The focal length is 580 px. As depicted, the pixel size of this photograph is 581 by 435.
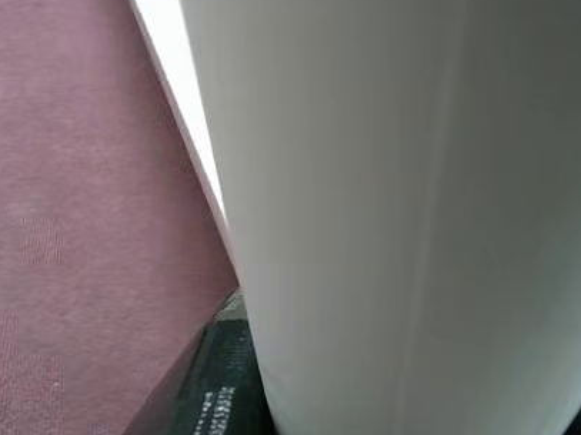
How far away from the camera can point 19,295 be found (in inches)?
9.11

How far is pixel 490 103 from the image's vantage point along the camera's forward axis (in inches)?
1.60

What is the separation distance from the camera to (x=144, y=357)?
0.704 ft

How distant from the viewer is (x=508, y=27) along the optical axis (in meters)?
0.038

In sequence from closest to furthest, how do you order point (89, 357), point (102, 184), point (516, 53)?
point (516, 53), point (89, 357), point (102, 184)

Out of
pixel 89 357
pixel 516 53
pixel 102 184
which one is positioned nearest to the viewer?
pixel 516 53

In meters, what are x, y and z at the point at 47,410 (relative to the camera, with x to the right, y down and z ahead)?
(-0.081, 0.065, 0.200)

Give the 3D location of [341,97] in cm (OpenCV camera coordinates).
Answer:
(0.4, -0.9, 4.5)

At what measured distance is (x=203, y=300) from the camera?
0.761 ft

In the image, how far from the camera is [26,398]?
203 millimetres

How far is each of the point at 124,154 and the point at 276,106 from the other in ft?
0.845

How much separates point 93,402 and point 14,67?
0.734ft

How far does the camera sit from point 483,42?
0.039 meters

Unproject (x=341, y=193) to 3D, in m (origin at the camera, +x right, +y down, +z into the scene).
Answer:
(0.004, -0.002, 0.049)

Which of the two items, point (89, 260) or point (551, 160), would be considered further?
point (89, 260)

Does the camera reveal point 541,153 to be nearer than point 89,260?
Yes

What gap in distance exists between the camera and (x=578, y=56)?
0.125 ft

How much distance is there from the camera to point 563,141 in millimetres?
41

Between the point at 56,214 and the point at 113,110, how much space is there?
3.03 inches

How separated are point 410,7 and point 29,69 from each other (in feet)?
1.145

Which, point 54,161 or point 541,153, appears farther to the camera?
point 54,161

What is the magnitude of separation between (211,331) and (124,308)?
16.8cm
